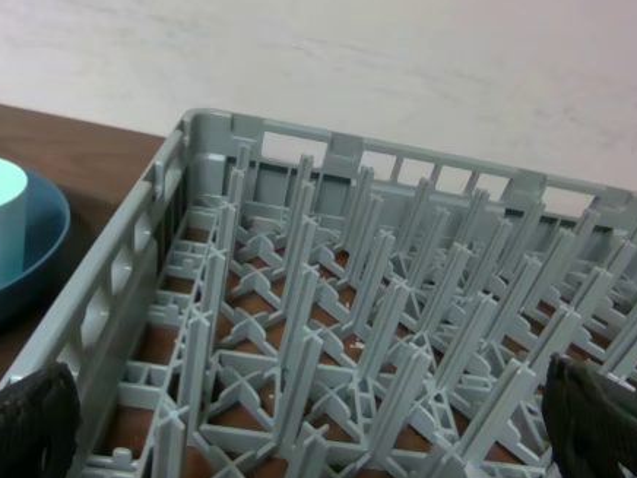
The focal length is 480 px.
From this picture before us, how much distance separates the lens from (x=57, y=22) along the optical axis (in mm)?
523

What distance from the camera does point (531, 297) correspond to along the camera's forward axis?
0.428m

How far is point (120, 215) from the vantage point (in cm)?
25.1

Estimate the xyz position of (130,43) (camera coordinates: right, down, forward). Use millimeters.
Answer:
(-218, -227, 534)

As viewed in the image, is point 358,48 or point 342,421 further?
point 358,48

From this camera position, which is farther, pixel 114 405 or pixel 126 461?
pixel 114 405

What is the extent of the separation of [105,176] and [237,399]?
0.308 metres

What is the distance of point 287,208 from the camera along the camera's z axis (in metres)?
0.469

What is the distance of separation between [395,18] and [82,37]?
35.9 cm

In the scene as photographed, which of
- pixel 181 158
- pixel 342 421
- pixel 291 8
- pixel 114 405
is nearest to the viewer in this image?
pixel 114 405

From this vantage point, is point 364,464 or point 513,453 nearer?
point 364,464

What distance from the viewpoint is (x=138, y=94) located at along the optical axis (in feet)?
1.854

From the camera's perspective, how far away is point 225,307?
0.329 metres

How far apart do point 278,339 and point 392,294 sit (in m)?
0.089

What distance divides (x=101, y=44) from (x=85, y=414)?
1.532 feet

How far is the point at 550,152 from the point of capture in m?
0.600

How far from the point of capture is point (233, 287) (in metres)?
0.362

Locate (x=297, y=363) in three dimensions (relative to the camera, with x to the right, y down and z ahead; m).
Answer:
(-0.011, 0.061, 0.236)

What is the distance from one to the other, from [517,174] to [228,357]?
0.330 metres

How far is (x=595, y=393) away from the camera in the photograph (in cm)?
7.8

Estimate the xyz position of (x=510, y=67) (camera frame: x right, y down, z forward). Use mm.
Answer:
(221, -197, 549)

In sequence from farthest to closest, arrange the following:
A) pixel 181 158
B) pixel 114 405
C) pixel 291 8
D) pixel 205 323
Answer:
pixel 291 8 > pixel 181 158 > pixel 114 405 > pixel 205 323

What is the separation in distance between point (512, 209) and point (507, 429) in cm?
24.4
